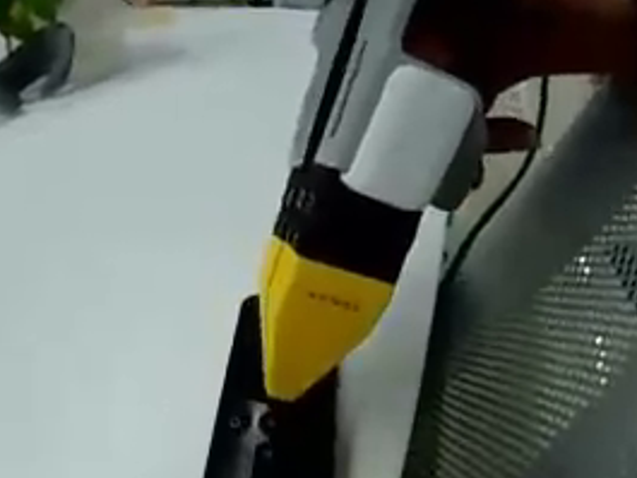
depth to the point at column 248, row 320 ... 184 millimetres
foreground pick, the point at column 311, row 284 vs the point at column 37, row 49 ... the point at column 311, row 284
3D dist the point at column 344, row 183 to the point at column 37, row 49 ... 582 millimetres
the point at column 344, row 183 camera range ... 111 millimetres
